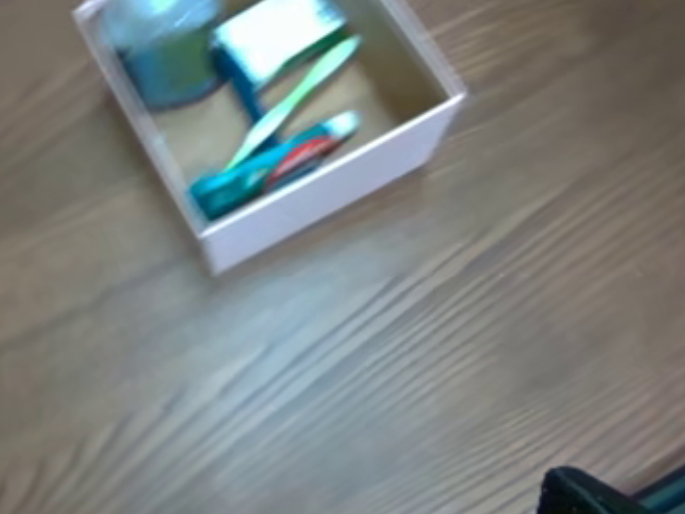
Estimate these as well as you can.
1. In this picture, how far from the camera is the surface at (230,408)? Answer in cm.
47.2 cm or so.
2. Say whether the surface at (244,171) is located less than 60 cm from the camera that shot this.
Yep.
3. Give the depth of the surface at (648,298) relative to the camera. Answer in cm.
That's 52.7 cm.
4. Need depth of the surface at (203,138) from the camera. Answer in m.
Somewhere near 0.521 m.
